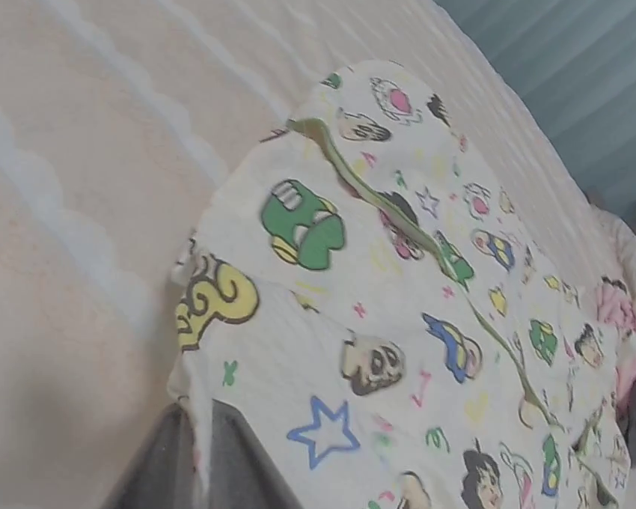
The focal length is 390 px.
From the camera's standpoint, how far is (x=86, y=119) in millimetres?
134

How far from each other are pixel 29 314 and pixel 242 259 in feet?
0.270

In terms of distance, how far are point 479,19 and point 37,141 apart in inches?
64.30

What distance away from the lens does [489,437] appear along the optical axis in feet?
0.749

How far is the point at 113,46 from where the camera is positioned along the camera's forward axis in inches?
6.29

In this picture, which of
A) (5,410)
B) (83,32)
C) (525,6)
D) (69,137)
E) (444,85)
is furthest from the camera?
(525,6)

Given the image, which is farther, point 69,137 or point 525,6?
point 525,6

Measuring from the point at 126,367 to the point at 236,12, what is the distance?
0.261m

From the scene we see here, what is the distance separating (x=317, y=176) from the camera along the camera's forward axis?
0.200 metres

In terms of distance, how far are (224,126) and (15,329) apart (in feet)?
0.462

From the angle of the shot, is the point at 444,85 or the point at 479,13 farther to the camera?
the point at 479,13

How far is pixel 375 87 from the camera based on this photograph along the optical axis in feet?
1.004

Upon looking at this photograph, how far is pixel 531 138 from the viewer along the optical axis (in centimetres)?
96.2

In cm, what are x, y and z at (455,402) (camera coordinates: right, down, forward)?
(7.9, 8.1, 21.7)

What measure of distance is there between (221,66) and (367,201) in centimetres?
11.7

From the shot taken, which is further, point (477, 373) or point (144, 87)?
point (477, 373)

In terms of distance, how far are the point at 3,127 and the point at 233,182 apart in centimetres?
10.1

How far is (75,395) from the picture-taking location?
0.099 m

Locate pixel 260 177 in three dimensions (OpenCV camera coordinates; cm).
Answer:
(-2.6, -3.5, 17.5)

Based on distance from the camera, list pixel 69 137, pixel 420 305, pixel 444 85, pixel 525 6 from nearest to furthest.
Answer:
pixel 69 137 → pixel 420 305 → pixel 444 85 → pixel 525 6

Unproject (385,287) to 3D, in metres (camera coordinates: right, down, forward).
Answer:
(0.035, 0.017, 0.205)

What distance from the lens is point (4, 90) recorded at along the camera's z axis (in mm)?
111

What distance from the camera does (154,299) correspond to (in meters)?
0.127
